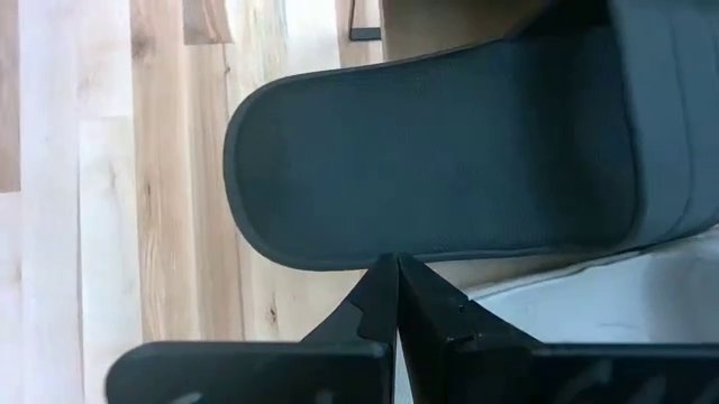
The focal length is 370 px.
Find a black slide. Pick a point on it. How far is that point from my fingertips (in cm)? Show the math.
Where the fingertips would meet: at (396, 265), depth: about 10.9 cm
Black slide: at (522, 145), depth: about 14.0 cm
Ahead = object depth - fingertip depth = 14.0 - 10.9 = 3.1 cm
Right of the fingertips: about 5.2 cm
Down from the fingertips: about -4.1 cm
Straight-line distance = sqrt(ahead^2 + right^2 + down^2) = sqrt(3.1^2 + 5.2^2 + (-4.1)^2) = 7.3 cm
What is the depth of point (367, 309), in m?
0.070
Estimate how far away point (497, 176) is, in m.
0.138
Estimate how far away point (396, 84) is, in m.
0.139
